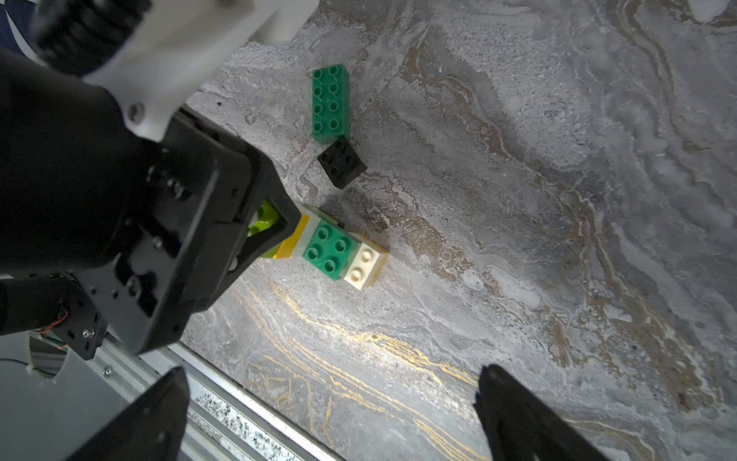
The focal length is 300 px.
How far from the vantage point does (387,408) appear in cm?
26.4

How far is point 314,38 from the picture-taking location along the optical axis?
0.301m

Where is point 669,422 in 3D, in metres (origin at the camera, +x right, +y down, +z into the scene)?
(0.192, 0.114, 0.220)

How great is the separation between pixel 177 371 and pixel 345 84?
0.258 m

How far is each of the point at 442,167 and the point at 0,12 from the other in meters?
0.755

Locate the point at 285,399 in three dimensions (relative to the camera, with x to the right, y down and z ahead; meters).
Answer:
(-0.082, 0.151, 0.287)

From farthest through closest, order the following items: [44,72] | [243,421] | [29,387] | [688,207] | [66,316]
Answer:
[29,387] → [66,316] → [243,421] → [688,207] → [44,72]

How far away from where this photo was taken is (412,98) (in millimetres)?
272

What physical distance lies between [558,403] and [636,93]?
0.216m

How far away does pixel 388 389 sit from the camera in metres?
0.264

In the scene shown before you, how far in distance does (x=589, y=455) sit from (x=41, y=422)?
0.604 meters

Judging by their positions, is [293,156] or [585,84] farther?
[293,156]

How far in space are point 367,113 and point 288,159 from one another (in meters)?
0.091

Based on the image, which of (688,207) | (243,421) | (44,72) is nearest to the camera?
(44,72)

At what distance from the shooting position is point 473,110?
259 mm

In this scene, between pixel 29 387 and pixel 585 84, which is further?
pixel 29 387

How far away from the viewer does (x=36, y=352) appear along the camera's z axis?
1.244ft

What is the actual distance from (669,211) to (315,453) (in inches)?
12.87

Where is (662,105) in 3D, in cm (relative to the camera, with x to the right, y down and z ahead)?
(20.6, -8.4, 22.9)

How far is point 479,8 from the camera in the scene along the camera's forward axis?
0.262 meters

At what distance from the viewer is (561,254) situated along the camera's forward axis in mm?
239

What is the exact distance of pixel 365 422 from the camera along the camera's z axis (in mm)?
267

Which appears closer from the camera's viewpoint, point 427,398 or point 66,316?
point 427,398
